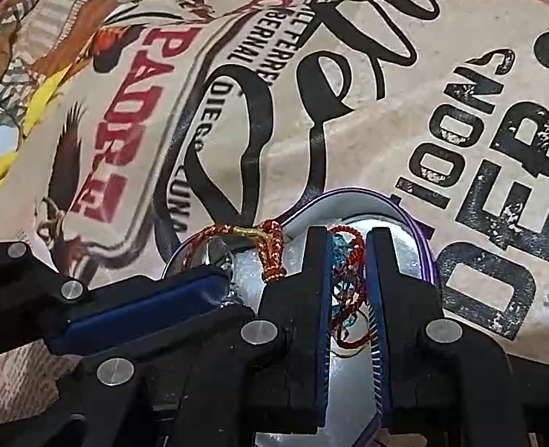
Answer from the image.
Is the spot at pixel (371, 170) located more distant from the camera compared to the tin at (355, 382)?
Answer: yes
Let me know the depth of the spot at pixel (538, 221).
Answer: I'd say 153 mm.
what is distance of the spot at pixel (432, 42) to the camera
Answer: 226 mm from the camera.
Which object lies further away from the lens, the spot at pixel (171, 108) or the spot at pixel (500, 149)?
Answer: I think the spot at pixel (171, 108).
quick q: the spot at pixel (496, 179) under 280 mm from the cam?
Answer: yes
